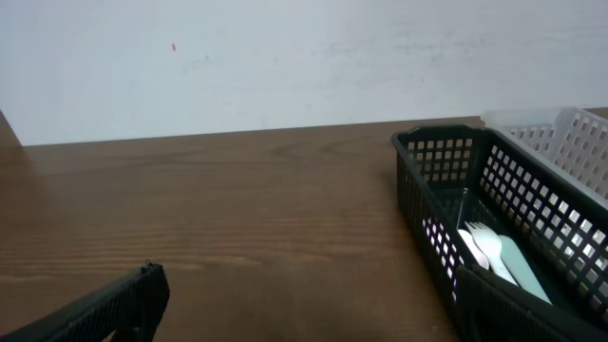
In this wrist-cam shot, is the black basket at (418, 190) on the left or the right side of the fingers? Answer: right
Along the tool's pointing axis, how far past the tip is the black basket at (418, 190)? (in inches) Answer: 7.5
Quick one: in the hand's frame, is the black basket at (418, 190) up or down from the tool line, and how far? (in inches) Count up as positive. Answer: -3.0
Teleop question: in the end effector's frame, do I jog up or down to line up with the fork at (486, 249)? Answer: down
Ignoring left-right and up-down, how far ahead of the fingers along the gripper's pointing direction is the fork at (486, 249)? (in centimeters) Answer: 17.3
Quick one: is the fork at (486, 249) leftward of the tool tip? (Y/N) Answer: N
